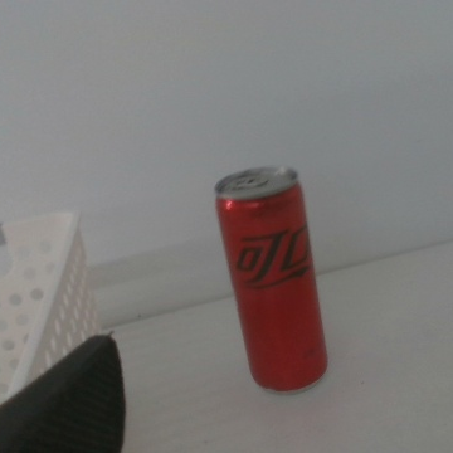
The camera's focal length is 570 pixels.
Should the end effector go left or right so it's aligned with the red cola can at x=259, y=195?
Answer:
left
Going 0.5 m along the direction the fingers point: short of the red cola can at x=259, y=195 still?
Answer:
nope
